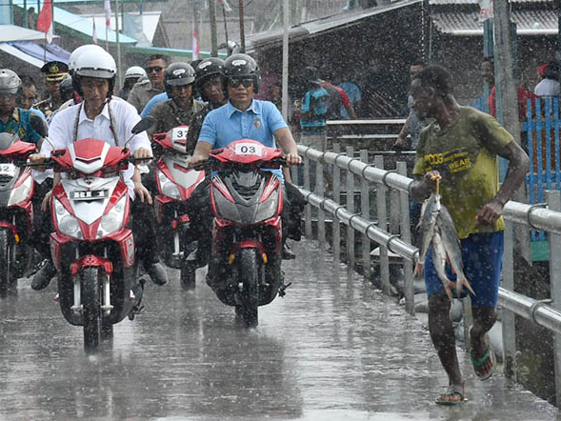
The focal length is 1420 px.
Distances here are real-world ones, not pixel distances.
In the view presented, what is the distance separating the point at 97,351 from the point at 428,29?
18.3 m

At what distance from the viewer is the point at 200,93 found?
1175cm

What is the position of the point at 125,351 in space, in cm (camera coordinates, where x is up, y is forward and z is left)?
(-89, 890, 98)

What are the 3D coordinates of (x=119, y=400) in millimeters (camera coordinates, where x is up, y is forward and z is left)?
(-996, 7419, 844)

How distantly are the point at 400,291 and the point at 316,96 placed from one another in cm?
590

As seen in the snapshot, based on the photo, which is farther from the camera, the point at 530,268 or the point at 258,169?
the point at 530,268

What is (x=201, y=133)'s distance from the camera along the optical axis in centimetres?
1006

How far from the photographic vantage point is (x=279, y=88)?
2667cm

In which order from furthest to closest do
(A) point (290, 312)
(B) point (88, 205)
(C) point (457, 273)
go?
(A) point (290, 312)
(B) point (88, 205)
(C) point (457, 273)

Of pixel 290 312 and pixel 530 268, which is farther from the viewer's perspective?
pixel 530 268

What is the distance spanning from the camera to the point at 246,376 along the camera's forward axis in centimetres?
804

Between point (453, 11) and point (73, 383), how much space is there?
18659mm

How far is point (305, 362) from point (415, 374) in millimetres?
776

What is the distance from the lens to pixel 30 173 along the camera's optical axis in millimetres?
11385

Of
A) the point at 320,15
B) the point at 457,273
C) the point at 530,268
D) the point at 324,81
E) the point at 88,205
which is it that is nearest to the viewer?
the point at 457,273

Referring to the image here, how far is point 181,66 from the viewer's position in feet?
40.0

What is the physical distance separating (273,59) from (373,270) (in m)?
15.8

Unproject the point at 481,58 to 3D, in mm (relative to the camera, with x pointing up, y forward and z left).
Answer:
(2840, 26449, -3757)

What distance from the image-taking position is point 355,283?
12.1 metres

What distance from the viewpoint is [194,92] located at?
41.8 ft

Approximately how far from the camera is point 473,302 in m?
7.17

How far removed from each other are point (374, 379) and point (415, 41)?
20.5 metres

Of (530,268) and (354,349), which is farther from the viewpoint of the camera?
(530,268)
